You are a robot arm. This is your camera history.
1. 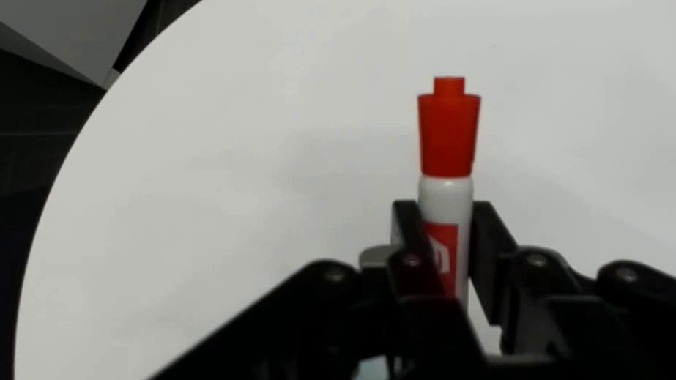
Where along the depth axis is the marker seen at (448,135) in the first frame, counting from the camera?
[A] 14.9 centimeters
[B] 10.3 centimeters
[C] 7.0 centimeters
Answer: [A] 14.9 centimeters
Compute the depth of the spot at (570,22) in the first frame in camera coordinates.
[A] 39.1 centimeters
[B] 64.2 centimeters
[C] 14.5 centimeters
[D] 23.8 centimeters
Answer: [A] 39.1 centimeters
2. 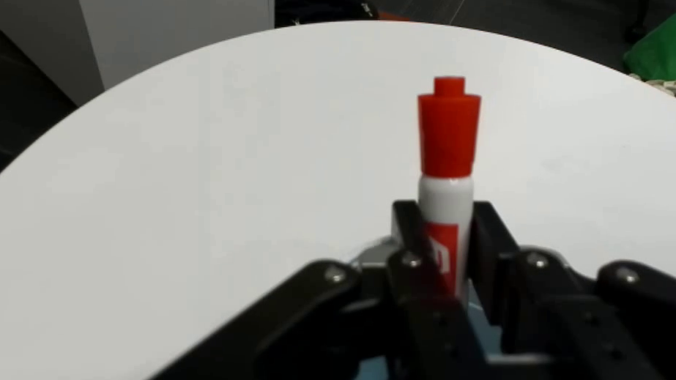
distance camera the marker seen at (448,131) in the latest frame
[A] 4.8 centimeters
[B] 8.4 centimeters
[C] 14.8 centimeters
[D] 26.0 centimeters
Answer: [C] 14.8 centimeters
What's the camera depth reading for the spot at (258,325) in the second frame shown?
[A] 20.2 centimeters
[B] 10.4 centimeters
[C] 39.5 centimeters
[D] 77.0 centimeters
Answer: [B] 10.4 centimeters
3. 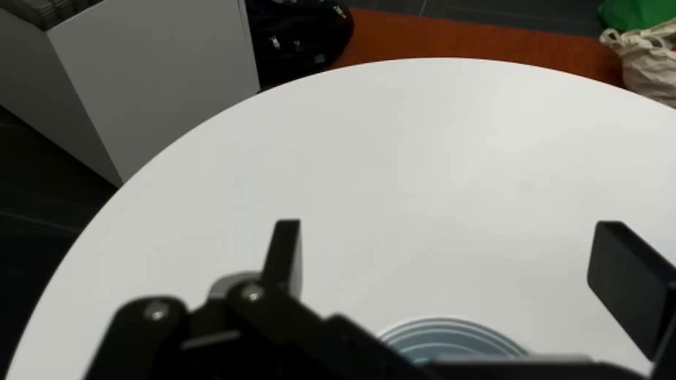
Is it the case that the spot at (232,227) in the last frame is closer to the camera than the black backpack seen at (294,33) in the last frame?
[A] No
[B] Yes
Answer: [B] Yes
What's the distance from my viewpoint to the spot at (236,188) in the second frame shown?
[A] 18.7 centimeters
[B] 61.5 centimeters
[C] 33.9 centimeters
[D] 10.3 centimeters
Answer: [C] 33.9 centimeters
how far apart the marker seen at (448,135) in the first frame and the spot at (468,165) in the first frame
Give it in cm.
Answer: 1.1 centimeters
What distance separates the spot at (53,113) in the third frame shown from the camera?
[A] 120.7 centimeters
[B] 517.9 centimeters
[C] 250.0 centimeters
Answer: [A] 120.7 centimeters
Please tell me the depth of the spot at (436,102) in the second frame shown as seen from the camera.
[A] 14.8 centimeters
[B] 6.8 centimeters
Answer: [A] 14.8 centimeters
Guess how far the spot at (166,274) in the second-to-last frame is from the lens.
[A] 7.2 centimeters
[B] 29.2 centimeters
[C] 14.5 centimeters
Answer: [B] 29.2 centimeters
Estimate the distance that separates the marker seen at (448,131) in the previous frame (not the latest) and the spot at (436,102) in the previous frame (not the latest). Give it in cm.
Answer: 0.9 centimeters
